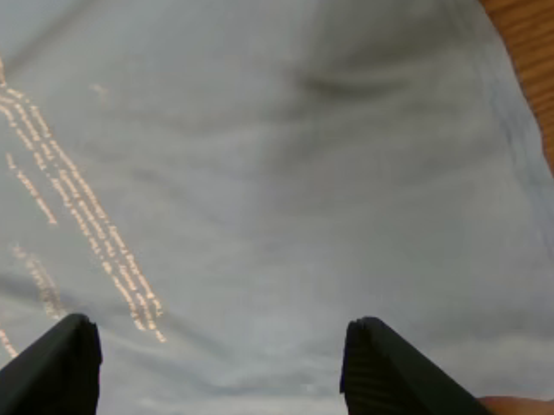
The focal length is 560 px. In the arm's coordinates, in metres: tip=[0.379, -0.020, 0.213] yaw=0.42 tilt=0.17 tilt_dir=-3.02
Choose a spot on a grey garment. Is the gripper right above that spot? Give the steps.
Grey garment: at (96, 76)
Going straight down, the gripper lands at: (289, 57)
Error right in the picture: about -0.110 m
Error up in the picture: about -0.016 m
Picture right, in the arm's axes = (cos(yaw), sin(yaw)) = (cos(0.42), sin(0.42)) = (0.913, 0.408)
Picture up, in the arm's axes = (-sin(yaw), cos(yaw)) = (-0.408, 0.913)
Move = error right * picture right + error up * picture up = -0.110 * (0.913, 0.408) + (-0.016) * (-0.408, 0.913) = (-0.094, -0.059) m
Target = tip + move = (0.379, -0.020) + (-0.094, -0.059) = (0.285, -0.079) m
Length of the move = sqrt((-0.094)^2 + (-0.059)^2) = 0.111 m
Lined up (within 0.02 m)? 0.111 >= 0.02, so no
